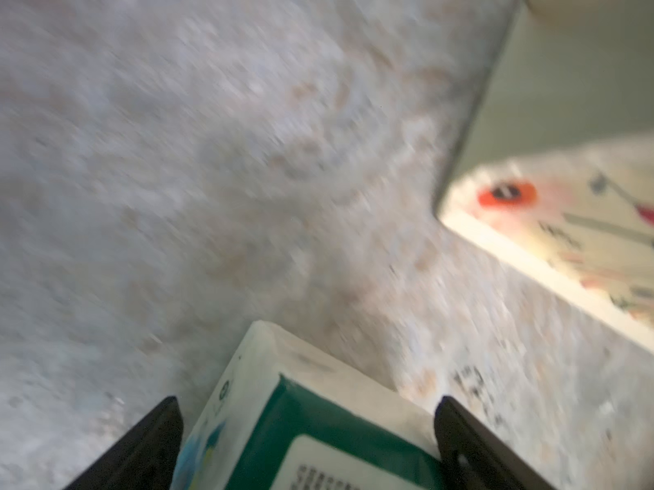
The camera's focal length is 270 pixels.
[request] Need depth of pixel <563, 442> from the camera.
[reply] I'd say 18.0 cm.
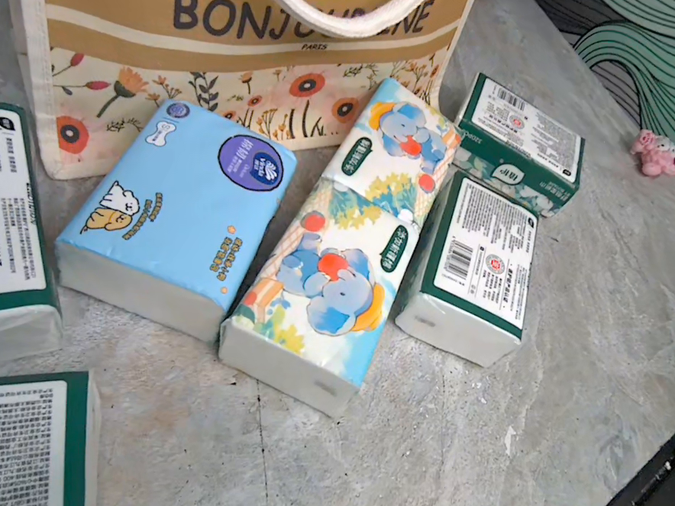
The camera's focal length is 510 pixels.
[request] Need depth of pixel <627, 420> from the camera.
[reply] I'd say 42.5 cm.
